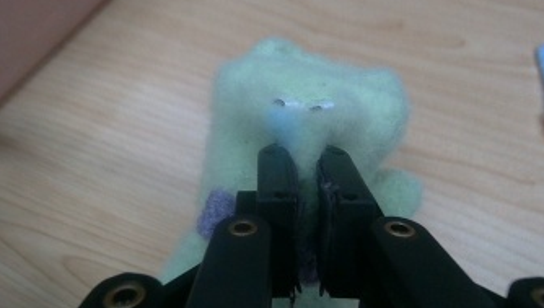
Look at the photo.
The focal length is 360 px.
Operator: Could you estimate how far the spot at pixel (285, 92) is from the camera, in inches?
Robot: 3.8
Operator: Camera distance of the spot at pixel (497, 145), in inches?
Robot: 8.0
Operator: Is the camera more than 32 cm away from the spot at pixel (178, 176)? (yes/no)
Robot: No
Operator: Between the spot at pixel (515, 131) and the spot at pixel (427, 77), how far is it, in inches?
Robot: 2.3
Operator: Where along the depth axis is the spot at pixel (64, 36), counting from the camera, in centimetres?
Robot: 23.2
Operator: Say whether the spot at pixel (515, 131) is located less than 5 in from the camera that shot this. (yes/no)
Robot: No
